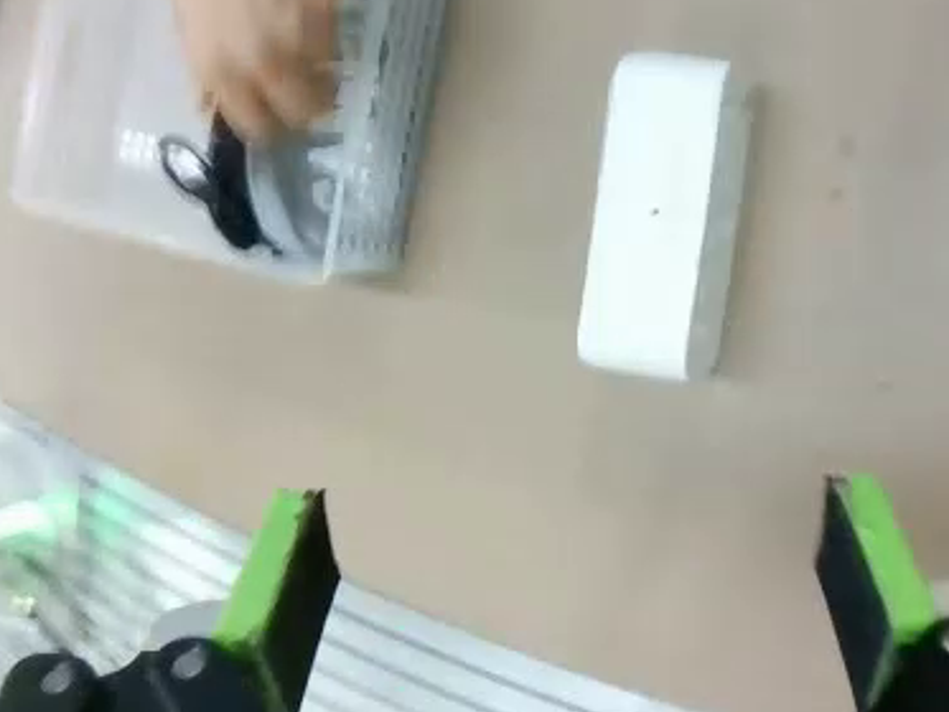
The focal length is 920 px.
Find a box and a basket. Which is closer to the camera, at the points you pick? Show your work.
Box: pixel (665, 214), depth ≈ 36.5 cm
Basket: pixel (95, 90), depth ≈ 59.6 cm
Comparison: 36.5 < 59.6
Answer: box
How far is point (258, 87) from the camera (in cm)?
39.3
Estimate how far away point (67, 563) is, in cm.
80.4
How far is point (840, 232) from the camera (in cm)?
40.0
